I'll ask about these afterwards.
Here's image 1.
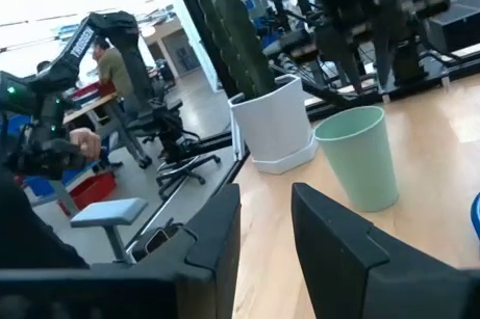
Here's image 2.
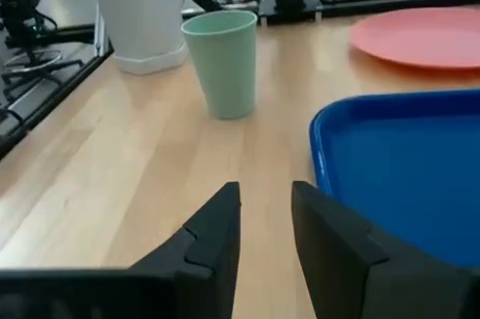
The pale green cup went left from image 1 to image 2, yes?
yes
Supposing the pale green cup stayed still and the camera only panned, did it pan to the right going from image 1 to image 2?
yes
